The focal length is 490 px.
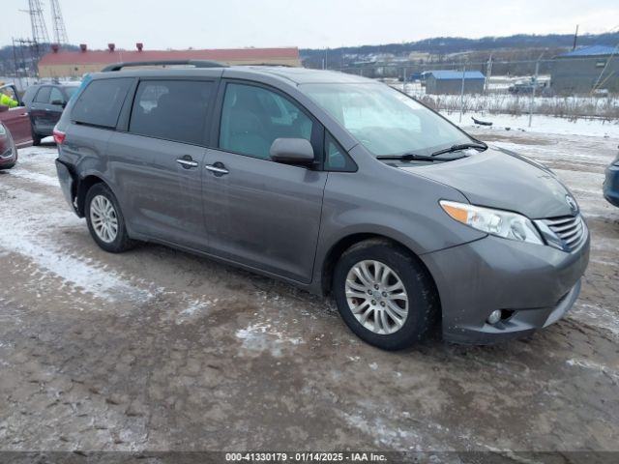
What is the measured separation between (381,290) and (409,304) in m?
0.22

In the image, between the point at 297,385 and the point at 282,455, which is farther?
the point at 297,385

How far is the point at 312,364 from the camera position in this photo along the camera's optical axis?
317 centimetres

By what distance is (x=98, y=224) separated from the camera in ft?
17.1

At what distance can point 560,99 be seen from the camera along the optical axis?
22703mm

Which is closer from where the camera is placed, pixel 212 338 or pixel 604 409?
pixel 604 409

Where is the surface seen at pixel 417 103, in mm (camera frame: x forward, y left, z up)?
(4461, -976, 1160)

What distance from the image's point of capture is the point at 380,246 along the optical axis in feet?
10.3

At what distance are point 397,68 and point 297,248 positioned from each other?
20095mm

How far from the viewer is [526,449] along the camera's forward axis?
2465mm

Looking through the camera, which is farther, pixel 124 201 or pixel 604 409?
pixel 124 201

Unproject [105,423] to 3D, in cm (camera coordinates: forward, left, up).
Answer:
(265, 109, -103)

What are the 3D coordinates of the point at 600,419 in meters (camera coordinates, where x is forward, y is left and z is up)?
(2.66, -1.57, -1.01)

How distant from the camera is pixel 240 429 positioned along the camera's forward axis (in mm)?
2602

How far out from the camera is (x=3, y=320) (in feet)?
12.5

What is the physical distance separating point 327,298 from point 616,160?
155 inches

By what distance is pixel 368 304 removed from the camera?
3.32m

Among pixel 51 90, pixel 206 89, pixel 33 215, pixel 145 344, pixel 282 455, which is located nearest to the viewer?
pixel 282 455

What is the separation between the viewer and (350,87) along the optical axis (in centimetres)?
411

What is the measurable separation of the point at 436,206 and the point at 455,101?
21.5 meters

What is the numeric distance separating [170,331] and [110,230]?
196cm

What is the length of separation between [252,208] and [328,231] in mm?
684

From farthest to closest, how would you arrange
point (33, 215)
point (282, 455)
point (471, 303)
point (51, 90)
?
point (51, 90) > point (33, 215) > point (471, 303) > point (282, 455)
